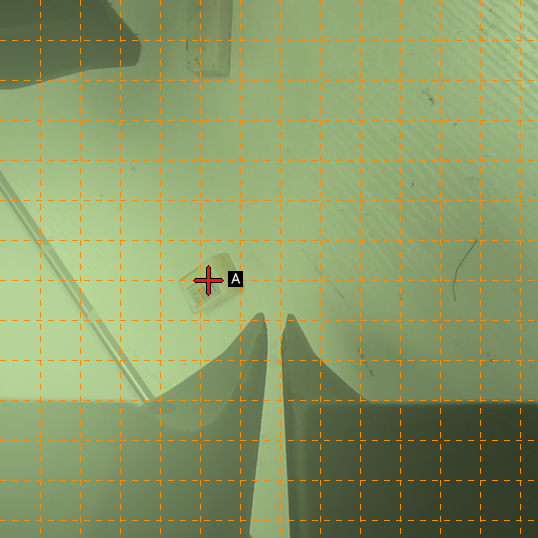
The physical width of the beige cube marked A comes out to 0.02 m.
